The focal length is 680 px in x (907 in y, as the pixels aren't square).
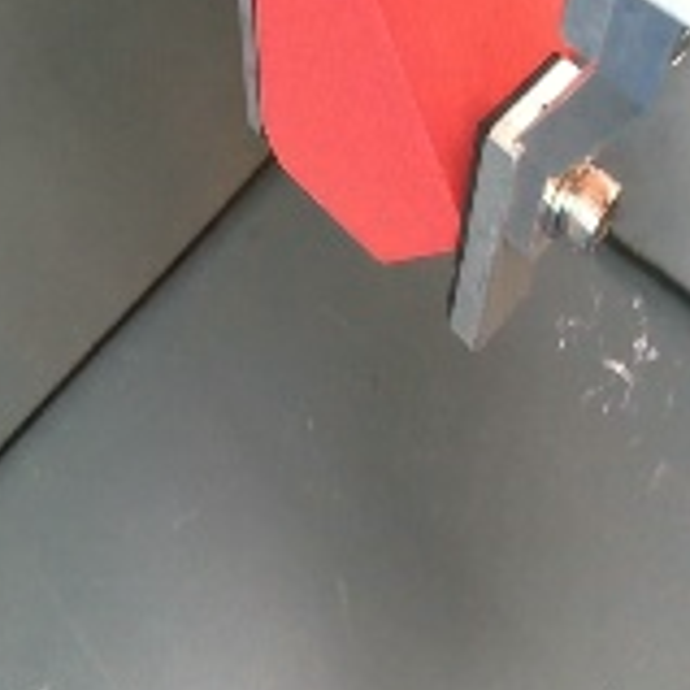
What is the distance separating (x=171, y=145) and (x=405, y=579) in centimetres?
17.4

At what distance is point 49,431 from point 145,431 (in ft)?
0.14

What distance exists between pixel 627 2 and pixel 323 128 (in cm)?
6.7

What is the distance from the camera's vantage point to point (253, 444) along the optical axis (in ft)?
0.93

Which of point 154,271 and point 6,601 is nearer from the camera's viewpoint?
point 6,601

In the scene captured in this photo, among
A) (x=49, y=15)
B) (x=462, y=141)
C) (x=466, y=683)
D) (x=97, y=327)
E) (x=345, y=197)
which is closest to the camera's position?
(x=462, y=141)

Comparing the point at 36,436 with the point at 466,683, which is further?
the point at 36,436

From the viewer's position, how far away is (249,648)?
253 millimetres

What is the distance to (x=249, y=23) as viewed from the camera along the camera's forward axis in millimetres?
151

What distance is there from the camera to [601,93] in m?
0.10

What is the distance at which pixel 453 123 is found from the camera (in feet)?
0.41

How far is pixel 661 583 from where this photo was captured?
0.860 ft

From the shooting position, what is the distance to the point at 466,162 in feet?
0.41

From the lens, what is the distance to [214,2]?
309 millimetres

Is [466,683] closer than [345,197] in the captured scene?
No

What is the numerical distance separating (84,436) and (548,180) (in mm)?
232

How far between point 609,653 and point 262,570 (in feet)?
0.43

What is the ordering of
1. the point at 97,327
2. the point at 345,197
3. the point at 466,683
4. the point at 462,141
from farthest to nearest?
the point at 97,327, the point at 466,683, the point at 345,197, the point at 462,141

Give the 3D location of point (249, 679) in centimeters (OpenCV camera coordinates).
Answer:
(-3.5, 9.2, 25.0)

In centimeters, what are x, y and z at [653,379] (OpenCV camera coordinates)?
(13.3, 1.1, 29.5)

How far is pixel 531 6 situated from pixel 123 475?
0.21 meters

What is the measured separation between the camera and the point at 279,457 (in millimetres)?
282

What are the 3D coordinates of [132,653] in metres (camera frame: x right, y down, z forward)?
(-0.079, 0.086, 0.253)
